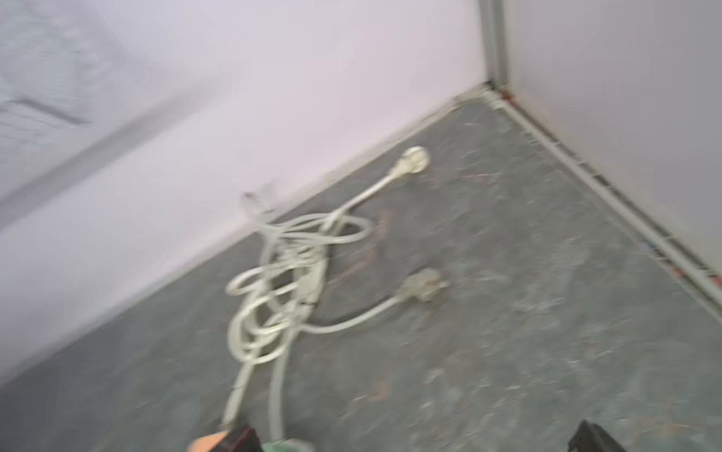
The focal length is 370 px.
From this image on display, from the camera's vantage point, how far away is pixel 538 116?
50.3 cm

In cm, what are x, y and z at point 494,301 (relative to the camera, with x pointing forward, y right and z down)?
(37.9, 14.6, 7.7)

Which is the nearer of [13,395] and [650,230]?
[650,230]

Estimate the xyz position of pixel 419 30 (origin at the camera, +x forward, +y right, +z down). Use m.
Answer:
(0.505, 0.083, -0.249)

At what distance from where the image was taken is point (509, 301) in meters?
0.372

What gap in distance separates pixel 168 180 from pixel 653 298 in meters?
0.590

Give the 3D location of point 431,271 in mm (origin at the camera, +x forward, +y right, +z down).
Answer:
(427, 87, 50)

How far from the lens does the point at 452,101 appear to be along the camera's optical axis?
0.588 metres

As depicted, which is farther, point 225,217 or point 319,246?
point 225,217

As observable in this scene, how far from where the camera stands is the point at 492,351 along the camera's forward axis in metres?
0.353

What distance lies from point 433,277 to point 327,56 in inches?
11.72

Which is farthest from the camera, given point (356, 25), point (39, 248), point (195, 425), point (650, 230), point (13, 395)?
point (13, 395)

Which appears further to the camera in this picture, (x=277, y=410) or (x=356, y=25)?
(x=356, y=25)

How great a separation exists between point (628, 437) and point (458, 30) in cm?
50.0

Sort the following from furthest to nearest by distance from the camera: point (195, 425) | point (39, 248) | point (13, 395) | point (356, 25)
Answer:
1. point (13, 395)
2. point (39, 248)
3. point (356, 25)
4. point (195, 425)

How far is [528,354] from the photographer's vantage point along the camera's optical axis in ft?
1.109

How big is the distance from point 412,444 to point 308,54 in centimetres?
43.6

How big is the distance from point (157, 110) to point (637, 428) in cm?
58.5

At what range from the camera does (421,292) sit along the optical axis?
0.412 metres

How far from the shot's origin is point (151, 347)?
54.0cm

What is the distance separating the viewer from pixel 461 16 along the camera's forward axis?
0.510 m

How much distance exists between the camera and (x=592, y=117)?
1.435 feet
